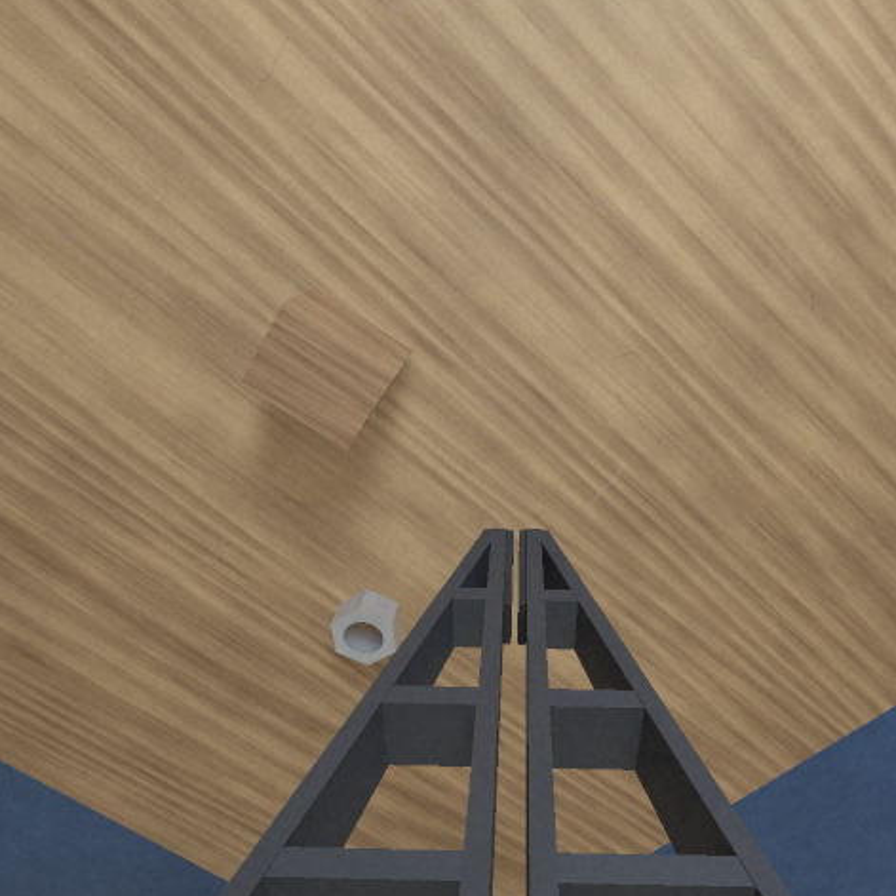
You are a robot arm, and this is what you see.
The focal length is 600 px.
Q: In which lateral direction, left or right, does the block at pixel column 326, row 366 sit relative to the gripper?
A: left
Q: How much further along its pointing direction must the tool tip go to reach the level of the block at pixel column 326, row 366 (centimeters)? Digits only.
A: 8.8
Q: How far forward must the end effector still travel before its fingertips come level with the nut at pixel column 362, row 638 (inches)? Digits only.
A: 4.3
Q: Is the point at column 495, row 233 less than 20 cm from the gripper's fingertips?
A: yep
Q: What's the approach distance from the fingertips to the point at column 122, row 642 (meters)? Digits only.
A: 0.116
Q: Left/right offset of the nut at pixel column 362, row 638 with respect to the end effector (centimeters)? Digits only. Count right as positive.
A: -6.8
